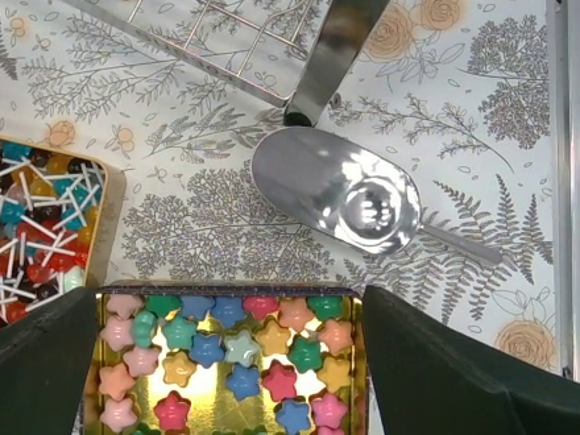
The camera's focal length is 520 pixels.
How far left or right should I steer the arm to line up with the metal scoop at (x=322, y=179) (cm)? 5.3 cm to the right
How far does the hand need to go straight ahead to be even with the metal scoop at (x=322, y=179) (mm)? roughly 138 mm
